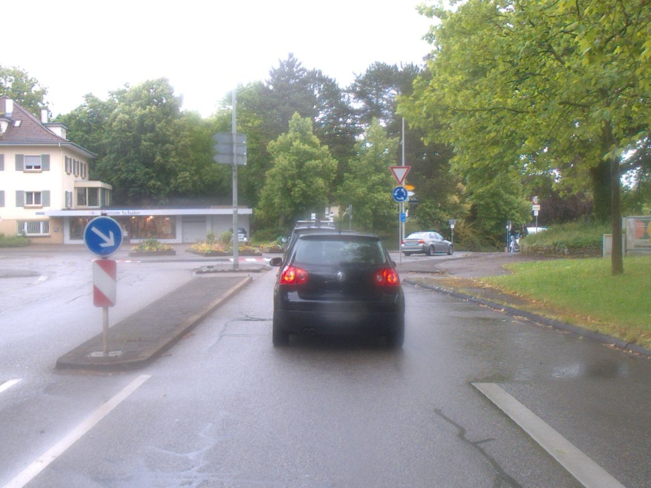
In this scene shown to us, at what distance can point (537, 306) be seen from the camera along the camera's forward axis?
1485 cm

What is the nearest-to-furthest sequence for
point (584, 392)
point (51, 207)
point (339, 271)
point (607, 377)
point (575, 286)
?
1. point (584, 392)
2. point (607, 377)
3. point (339, 271)
4. point (575, 286)
5. point (51, 207)

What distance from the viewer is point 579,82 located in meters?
17.5

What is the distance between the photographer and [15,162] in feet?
234

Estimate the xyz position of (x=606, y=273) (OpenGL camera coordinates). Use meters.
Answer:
(7.15, -0.70, -19.86)

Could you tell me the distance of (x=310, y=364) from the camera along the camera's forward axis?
8.91 metres

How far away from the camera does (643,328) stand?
1129 centimetres

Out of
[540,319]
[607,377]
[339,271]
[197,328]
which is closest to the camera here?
[607,377]

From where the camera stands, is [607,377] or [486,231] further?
[486,231]

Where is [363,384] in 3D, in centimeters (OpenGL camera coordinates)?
(37, -131, -761)

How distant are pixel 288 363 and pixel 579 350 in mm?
4058

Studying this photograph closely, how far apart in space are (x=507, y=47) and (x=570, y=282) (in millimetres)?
5306

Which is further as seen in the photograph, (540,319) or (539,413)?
(540,319)

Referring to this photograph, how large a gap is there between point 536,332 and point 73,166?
234ft

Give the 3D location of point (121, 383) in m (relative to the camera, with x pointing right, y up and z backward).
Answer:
(-2.13, -1.38, -8.10)

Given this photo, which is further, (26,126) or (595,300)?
(26,126)

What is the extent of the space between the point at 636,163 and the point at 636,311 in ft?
93.6

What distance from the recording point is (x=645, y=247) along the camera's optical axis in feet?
89.3

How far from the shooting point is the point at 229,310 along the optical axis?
1429 centimetres

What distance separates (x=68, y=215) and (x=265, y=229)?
18.2 metres

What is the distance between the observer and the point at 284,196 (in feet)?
213

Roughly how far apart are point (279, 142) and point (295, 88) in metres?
12.2

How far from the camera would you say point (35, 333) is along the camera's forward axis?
11638 millimetres
